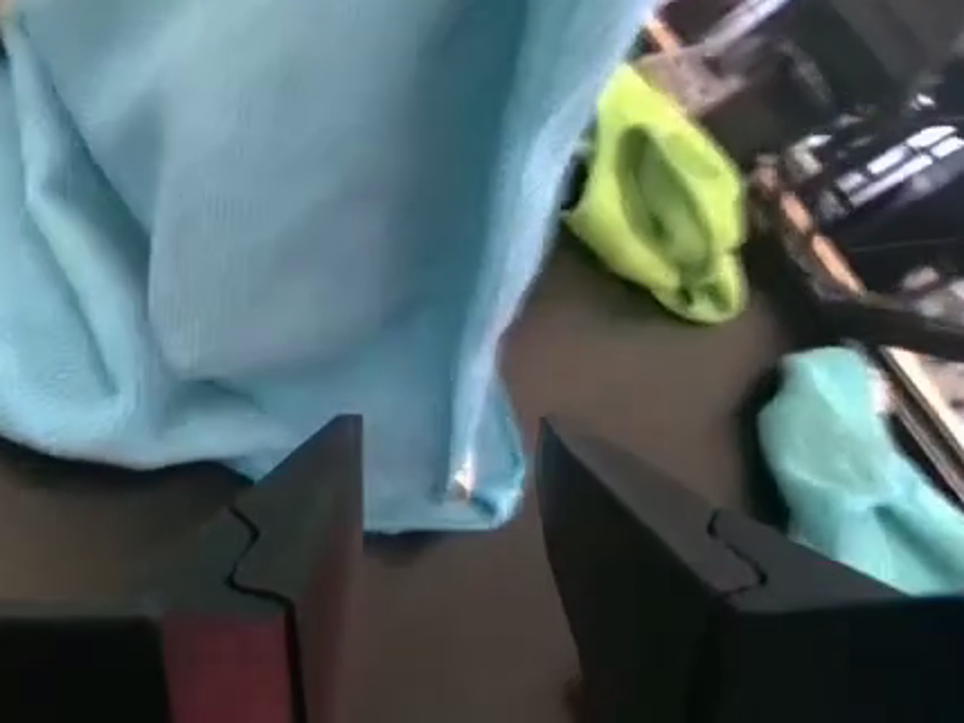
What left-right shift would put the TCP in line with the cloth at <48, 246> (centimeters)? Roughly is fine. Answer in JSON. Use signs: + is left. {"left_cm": 10}
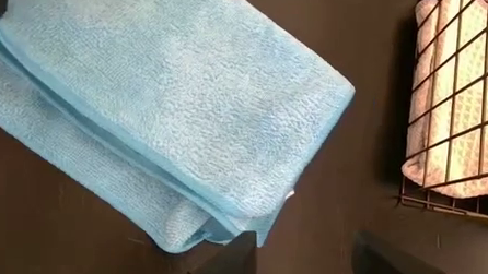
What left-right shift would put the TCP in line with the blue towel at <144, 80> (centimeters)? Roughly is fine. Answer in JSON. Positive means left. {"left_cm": 9}
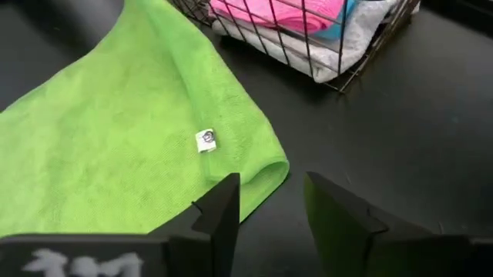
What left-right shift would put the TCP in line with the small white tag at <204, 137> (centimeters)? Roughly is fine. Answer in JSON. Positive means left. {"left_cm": 5}
